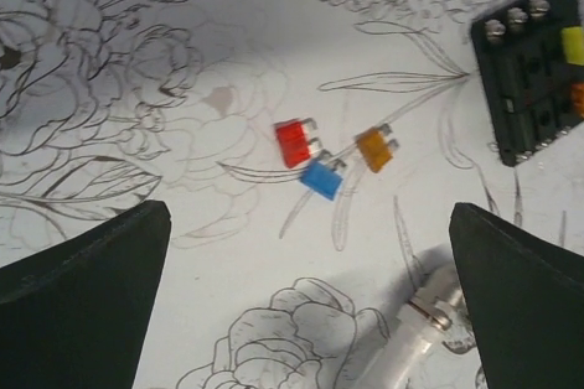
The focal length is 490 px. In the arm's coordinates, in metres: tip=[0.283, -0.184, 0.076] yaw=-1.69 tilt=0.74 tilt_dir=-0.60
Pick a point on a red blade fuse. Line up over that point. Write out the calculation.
Red blade fuse: pixel (293, 133)
Where the gripper would land: (236, 158)
Offset right in the picture ≈ 0.025 m
Offset up in the picture ≈ 0.009 m
Picture right, in the arm's axes = (cos(yaw), sin(yaw)) = (cos(-1.69), sin(-1.69)) = (-0.119, -0.993)
Picture up, in the arm's axes = (-sin(yaw), cos(yaw)) = (0.993, -0.119)
Move = offset right · picture right + offset up · picture up = 0.025 · (-0.119, -0.993) + 0.009 · (0.993, -0.119) = (0.006, -0.026) m
New position = tip + move = (0.283, -0.184) + (0.006, -0.026) = (0.289, -0.210) m
Length of the move = √(0.006² + (-0.026)²) = 0.027 m
Lined up already (within 0.02 m)? 0.027 ≥ 0.02, so no
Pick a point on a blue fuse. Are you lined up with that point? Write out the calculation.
Blue fuse: pixel (320, 176)
Where the gripper would land: (236, 158)
Offset right in the picture ≈ 0.039 m
Offset up in the picture ≈ -0.012 m
Picture right, in the arm's axes = (cos(yaw), sin(yaw)) = (cos(-1.69), sin(-1.69)) = (-0.119, -0.993)
Picture up, in the arm's axes = (-sin(yaw), cos(yaw)) = (0.993, -0.119)
Move = offset right · picture right + offset up · picture up = 0.039 · (-0.119, -0.993) + (-0.012) · (0.993, -0.119) = (-0.017, -0.037) m
New position = tip + move = (0.283, -0.184) + (-0.017, -0.037) = (0.266, -0.221) m
Length of the move = √((-0.017)² + (-0.037)²) = 0.041 m
Lined up (within 0.02 m)? 0.041 ≥ 0.02, so no
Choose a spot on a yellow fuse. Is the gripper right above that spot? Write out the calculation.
Yellow fuse: pixel (574, 39)
Where the gripper would land: (236, 158)
Offset right in the picture ≈ 0.164 m
Offset up in the picture ≈ 0.051 m
Picture right, in the arm's axes = (cos(yaw), sin(yaw)) = (cos(-1.69), sin(-1.69)) = (-0.119, -0.993)
Picture up, in the arm's axes = (-sin(yaw), cos(yaw)) = (0.993, -0.119)
Move = offset right · picture right + offset up · picture up = 0.164 · (-0.119, -0.993) + 0.051 · (0.993, -0.119) = (0.031, -0.169) m
New position = tip + move = (0.283, -0.184) + (0.031, -0.169) = (0.314, -0.353) m
Length of the move = √(0.031² + (-0.169)²) = 0.172 m
Lined up (within 0.02 m)? 0.172 ≥ 0.02, so no
